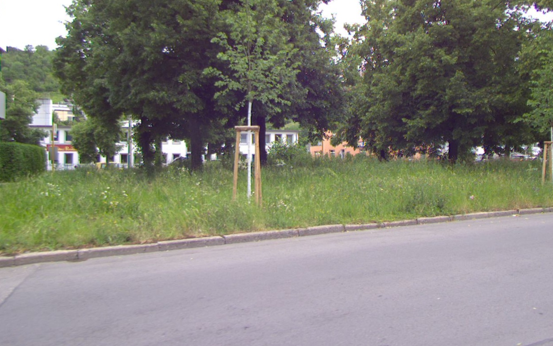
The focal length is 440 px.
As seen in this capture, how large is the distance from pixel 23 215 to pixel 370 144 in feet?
83.4

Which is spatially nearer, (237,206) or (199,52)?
(237,206)

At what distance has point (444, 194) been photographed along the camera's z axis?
10.4m

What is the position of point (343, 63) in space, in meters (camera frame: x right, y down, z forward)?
(3.23, -5.07, 20.87)

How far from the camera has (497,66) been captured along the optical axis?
27504 mm

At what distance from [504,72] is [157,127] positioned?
20.2 m

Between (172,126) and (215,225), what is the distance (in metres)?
21.9

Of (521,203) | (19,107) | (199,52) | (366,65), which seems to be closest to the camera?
(521,203)

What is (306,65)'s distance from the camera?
18.9m

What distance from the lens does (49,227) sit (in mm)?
6438

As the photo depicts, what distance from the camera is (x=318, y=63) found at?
739 inches

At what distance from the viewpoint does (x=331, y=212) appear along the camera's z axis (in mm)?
8832

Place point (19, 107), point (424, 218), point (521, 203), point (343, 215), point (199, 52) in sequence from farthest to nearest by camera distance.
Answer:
point (19, 107) → point (199, 52) → point (521, 203) → point (424, 218) → point (343, 215)

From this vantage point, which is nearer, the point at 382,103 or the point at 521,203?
the point at 521,203

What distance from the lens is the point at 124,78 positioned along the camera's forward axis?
58.6 feet

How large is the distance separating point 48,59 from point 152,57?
12.2 meters

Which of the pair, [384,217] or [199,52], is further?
[199,52]

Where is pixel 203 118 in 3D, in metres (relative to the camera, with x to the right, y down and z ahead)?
(-4.05, -2.89, 24.36)

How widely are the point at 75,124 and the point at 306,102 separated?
46.8 meters

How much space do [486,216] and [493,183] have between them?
2.10 m

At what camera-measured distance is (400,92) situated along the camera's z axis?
27759 mm

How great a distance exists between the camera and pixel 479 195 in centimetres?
1128

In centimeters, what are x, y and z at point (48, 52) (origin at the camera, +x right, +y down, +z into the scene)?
(-1289, -655, 2503)
